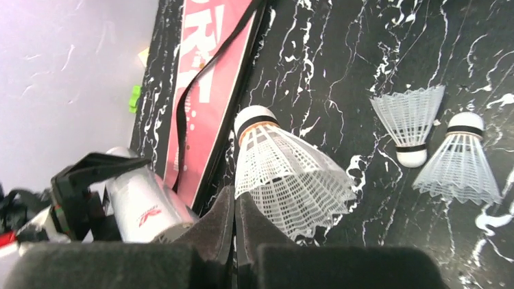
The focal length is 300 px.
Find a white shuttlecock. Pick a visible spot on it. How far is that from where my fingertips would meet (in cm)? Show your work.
Where the fingertips would meet: pixel (235, 194), depth ≈ 14.9 cm
White shuttlecock: pixel (455, 177), depth ≈ 23.9 cm
Ahead = object depth − fingertip depth = 23.9 − 14.9 = 9.0 cm
Right of the fingertips ≈ 17.8 cm
Down from the fingertips ≈ -0.1 cm
Total distance = √(ahead² + right² + down²) = √(9.0² + 17.8² + (-0.1)²) = 19.9 cm
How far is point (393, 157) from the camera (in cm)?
32.1
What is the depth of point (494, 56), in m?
0.267
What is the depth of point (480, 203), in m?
0.266
